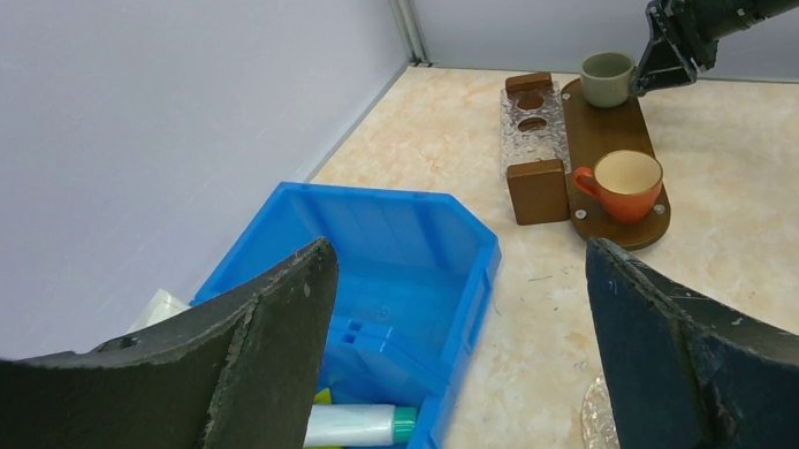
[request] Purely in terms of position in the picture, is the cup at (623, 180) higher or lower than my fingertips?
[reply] Higher
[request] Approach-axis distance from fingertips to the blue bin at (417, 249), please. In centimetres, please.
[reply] About 21.0 centimetres
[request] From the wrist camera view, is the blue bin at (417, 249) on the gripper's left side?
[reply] Yes
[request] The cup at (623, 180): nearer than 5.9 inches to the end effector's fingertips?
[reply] No
